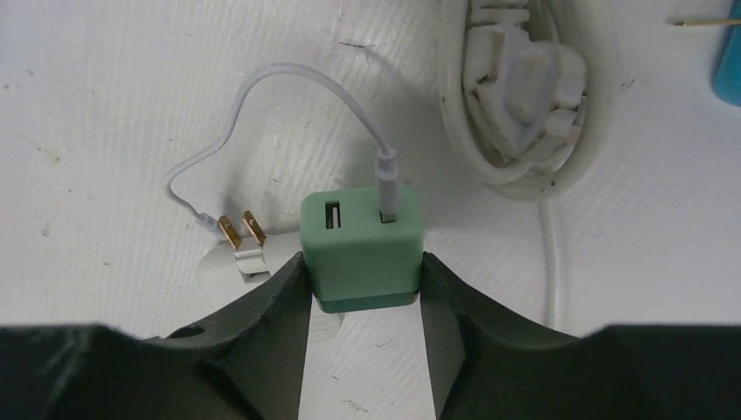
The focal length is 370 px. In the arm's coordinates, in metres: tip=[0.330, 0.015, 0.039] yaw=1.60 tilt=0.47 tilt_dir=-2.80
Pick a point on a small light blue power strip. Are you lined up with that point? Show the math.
Small light blue power strip: pixel (726, 80)
Where the gripper would land: (366, 254)
Gap right in the image ≈ 0.115 m
Gap up in the image ≈ 0.066 m
Image right, in the arm's axes = (cos(yaw), sin(yaw)) = (cos(1.60), sin(1.60)) = (-0.029, 1.000)
Image up, in the arm's axes = (-sin(yaw), cos(yaw)) = (-1.000, -0.029)
Move = gap right × image right + gap up × image up = 0.115 × (-0.029, 1.000) + 0.066 × (-1.000, -0.029) = (-0.069, 0.113) m
Goal = tip + move = (0.330, 0.015) + (-0.069, 0.113) = (0.261, 0.128) m
Distance to move = √((-0.069)² + 0.113²) = 0.132 m
Lined up (within 0.02 m)? 0.132 ≥ 0.02, so no
